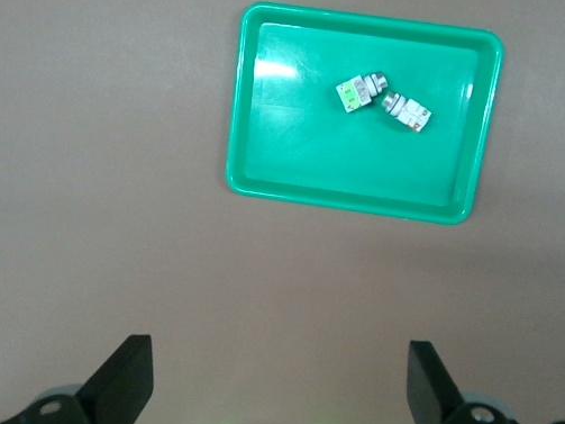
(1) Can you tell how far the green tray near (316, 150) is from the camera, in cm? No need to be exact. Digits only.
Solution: 60
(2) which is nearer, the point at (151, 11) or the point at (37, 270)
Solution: point at (151, 11)
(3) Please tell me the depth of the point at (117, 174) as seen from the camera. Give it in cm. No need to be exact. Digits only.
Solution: 65
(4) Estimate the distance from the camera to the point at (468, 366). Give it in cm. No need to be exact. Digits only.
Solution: 64
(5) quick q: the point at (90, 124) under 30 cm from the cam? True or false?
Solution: false
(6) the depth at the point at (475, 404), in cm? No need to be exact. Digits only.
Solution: 11
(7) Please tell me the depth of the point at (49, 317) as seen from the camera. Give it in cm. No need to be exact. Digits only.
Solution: 71
